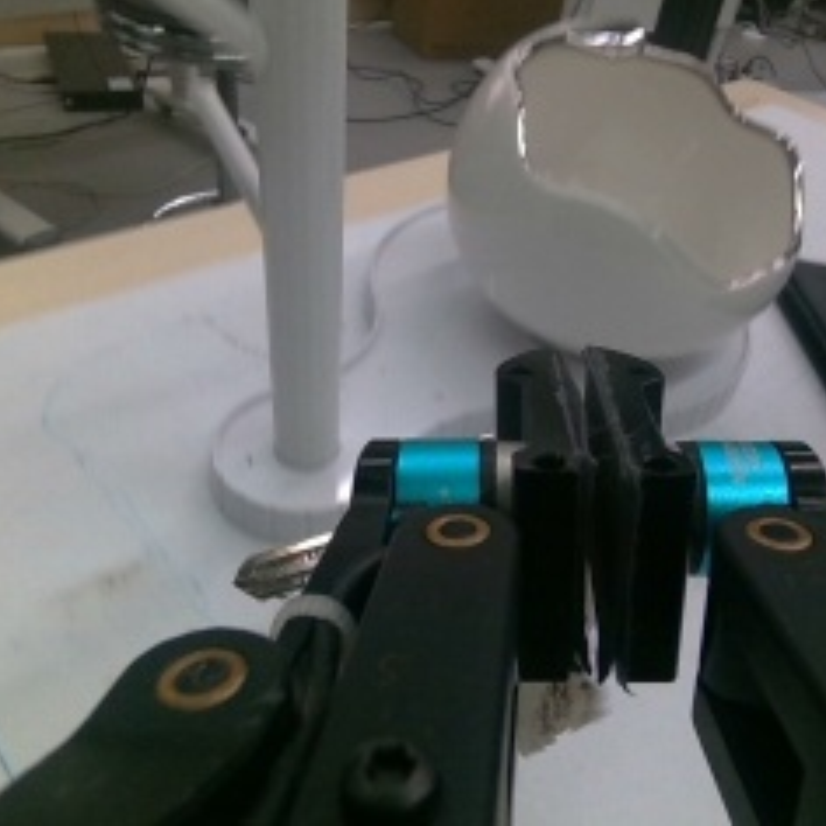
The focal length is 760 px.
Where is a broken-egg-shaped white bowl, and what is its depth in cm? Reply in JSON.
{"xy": [638, 180], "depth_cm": 33.3}
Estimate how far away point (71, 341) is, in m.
0.277
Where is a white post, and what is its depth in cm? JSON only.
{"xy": [299, 232], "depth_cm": 18.5}
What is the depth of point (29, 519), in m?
0.218
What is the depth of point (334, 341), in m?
0.213
